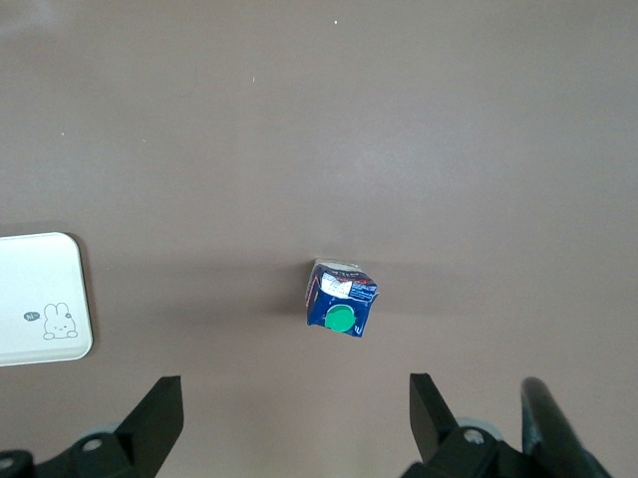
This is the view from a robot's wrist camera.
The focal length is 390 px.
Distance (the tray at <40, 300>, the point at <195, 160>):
14.2 inches
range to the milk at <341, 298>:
17.4 inches
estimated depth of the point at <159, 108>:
24.6 inches
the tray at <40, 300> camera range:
25.7 inches
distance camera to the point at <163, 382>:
6.0 inches
